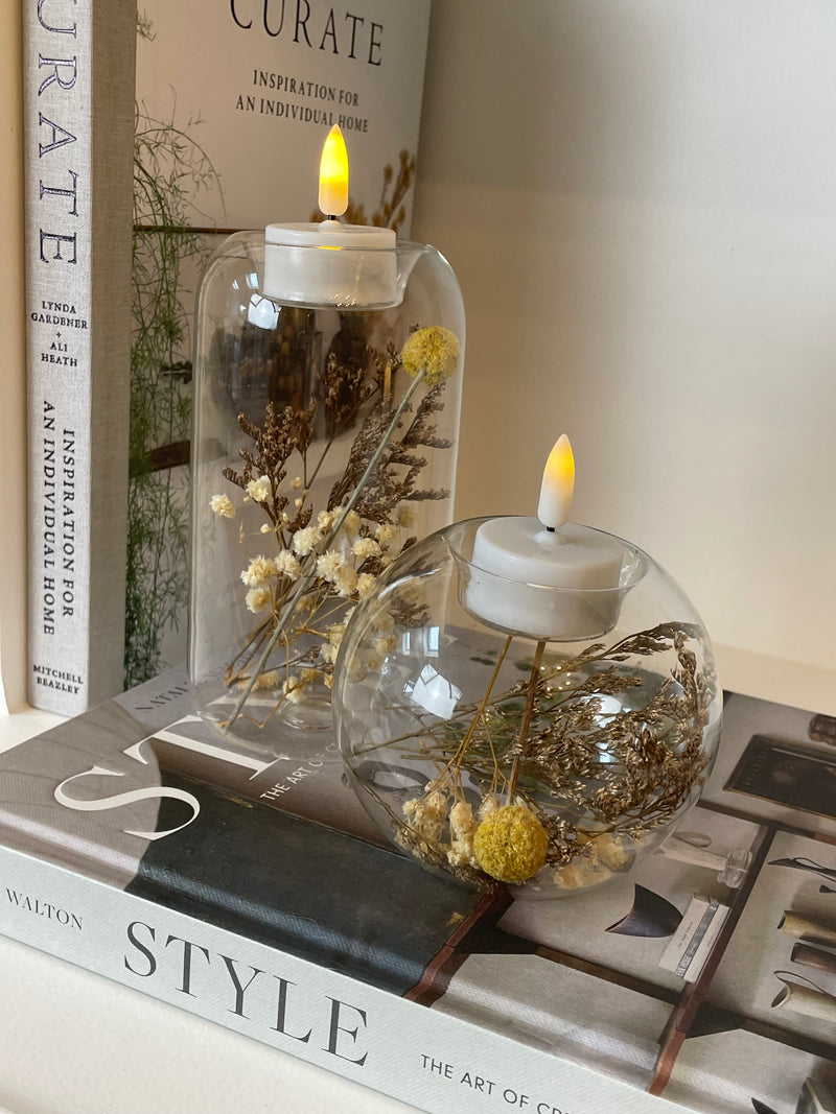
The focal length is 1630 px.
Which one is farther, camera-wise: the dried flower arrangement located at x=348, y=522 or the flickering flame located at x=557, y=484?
The dried flower arrangement.

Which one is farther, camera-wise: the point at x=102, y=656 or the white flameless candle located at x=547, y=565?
The point at x=102, y=656.

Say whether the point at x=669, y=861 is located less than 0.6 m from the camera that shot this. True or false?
True.

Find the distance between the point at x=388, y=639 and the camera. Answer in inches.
17.0 in.

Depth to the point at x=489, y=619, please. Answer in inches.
16.2 in.

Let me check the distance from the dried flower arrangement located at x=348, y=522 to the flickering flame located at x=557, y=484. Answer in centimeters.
10.1 cm.

